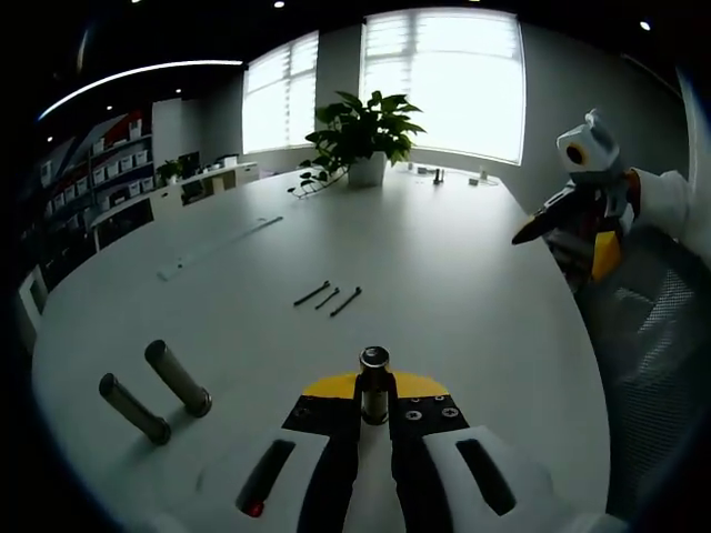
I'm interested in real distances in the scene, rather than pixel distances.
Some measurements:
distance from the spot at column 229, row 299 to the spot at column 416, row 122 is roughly 97.6 in
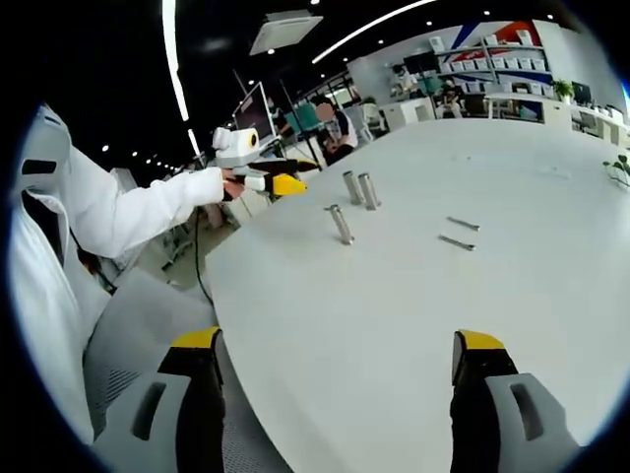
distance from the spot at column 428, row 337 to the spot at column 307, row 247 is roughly 9.6 in
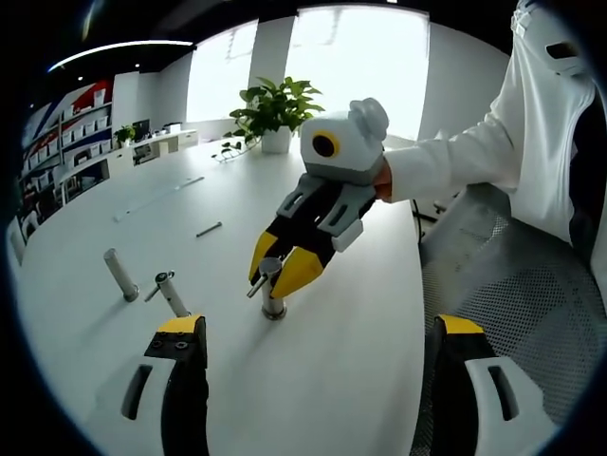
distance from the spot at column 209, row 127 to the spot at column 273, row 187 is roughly 136.1 in
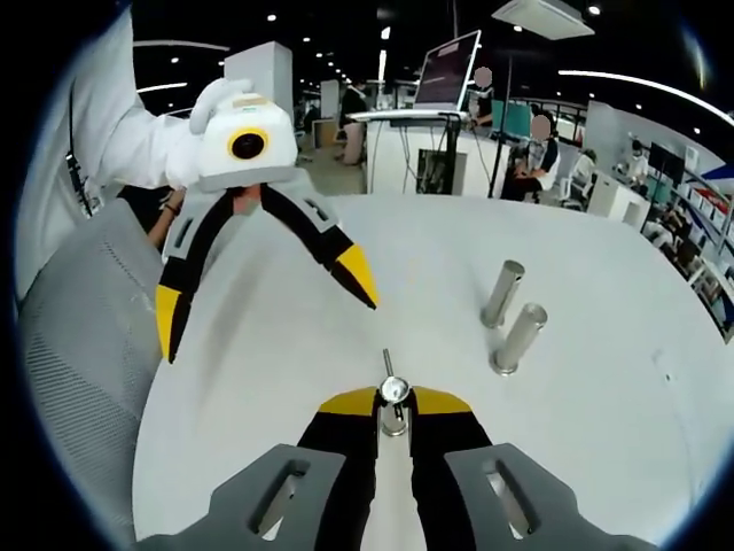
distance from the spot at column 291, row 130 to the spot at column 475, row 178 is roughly 79.7 in
